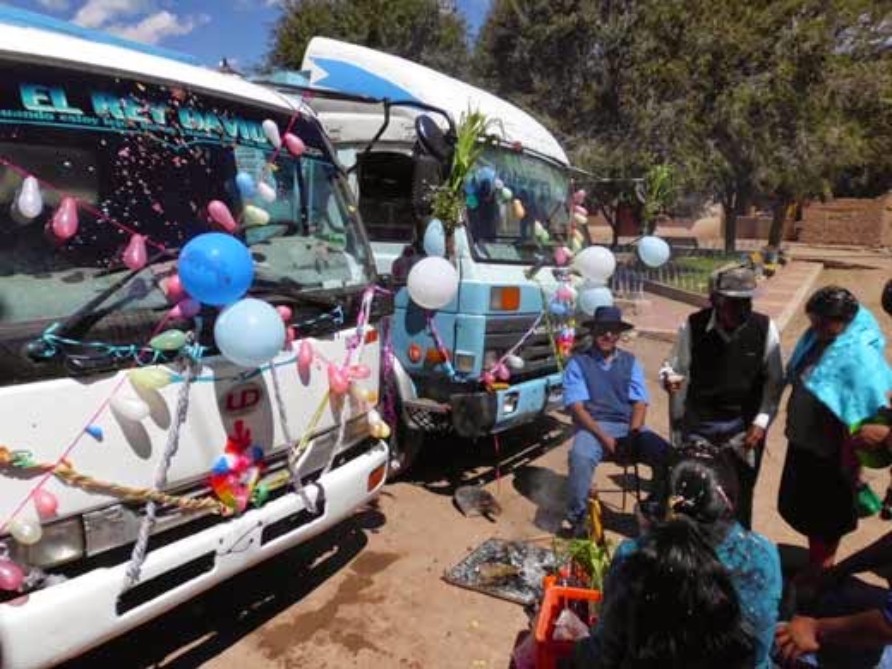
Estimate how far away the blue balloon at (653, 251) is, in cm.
553.9
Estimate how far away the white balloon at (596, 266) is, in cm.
520.3
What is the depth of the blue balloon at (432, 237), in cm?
443.4
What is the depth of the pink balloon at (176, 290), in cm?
244.9
